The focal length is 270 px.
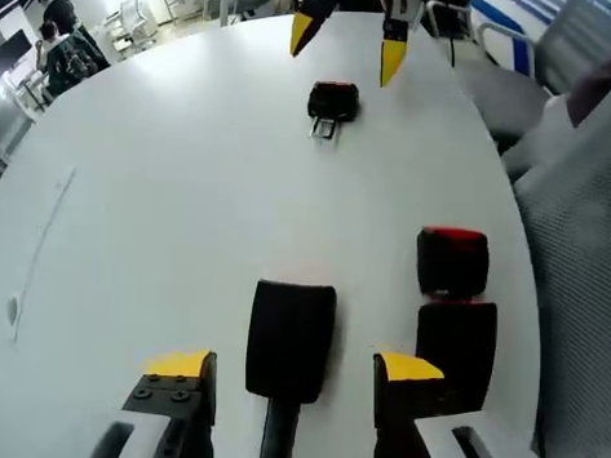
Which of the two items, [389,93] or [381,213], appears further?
[389,93]

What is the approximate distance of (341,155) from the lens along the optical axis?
0.246 m

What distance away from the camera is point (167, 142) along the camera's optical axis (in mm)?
289

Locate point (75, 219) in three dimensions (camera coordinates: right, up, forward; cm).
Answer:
(-28.9, 0.9, 25.4)

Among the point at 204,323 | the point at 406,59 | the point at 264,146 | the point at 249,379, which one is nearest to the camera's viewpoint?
the point at 249,379

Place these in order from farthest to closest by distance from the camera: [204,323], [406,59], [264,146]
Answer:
[406,59] > [264,146] > [204,323]

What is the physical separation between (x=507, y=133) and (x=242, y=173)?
2.471 feet

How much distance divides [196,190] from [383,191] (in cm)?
17.2

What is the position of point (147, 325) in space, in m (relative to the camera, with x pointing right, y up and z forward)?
(-0.129, -0.082, 0.189)

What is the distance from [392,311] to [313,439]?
105 mm

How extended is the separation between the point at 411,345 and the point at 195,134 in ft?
0.991

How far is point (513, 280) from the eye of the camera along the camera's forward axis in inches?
6.80

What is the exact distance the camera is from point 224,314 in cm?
19.0

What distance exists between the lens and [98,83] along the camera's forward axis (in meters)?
0.481

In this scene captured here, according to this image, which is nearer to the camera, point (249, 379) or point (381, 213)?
point (249, 379)

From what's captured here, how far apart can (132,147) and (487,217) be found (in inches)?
16.23

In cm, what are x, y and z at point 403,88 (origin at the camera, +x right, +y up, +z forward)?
(12.3, 17.1, 28.8)

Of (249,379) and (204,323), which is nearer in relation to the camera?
(249,379)

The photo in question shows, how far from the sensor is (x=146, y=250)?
222 mm

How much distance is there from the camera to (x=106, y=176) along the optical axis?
0.281 meters

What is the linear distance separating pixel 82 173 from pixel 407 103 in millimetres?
450

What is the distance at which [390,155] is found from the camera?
24.1 centimetres

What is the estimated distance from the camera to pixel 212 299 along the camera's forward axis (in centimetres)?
19.6
